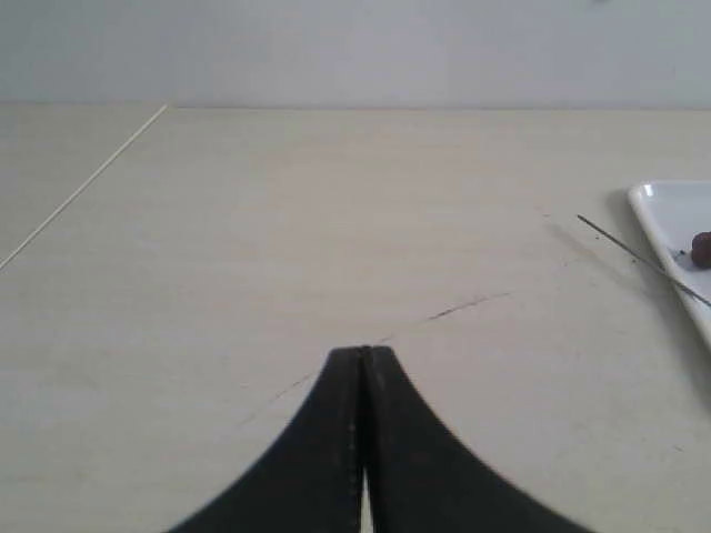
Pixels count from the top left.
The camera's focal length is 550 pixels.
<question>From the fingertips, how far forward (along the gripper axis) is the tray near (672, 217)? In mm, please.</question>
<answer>The gripper's remaining advance to be level with the tray near (672, 217) is 332mm.</answer>
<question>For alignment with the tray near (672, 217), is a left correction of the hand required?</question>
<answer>Nope.</answer>
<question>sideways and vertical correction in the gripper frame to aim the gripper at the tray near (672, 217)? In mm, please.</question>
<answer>The alignment correction needed for the tray near (672, 217) in the tool frame is 260mm to the right and 69mm down.</answer>
